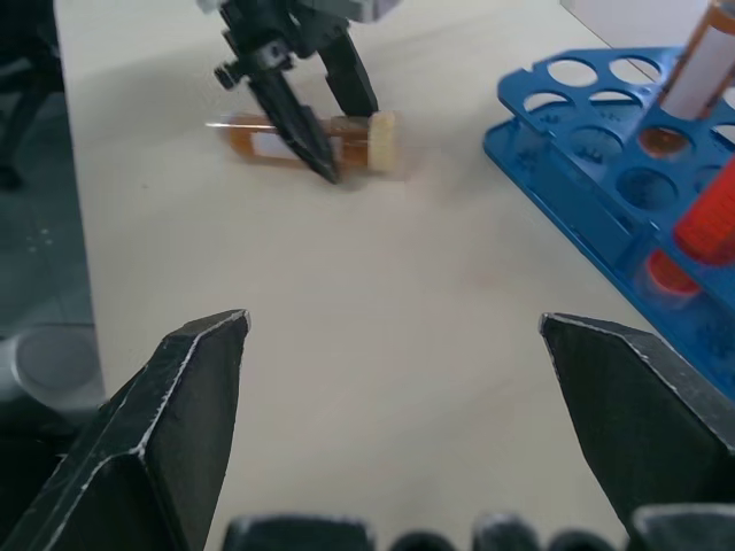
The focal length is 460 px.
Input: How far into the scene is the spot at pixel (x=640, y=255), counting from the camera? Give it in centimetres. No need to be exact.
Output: about 22 cm
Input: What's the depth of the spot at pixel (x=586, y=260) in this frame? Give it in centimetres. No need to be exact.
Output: about 25 cm
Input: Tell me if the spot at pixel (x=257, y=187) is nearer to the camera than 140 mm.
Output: no
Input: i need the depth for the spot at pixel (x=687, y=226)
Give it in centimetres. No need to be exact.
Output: about 20 cm
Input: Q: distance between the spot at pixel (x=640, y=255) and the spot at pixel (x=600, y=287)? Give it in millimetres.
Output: about 28 mm
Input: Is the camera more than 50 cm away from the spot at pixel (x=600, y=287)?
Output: no
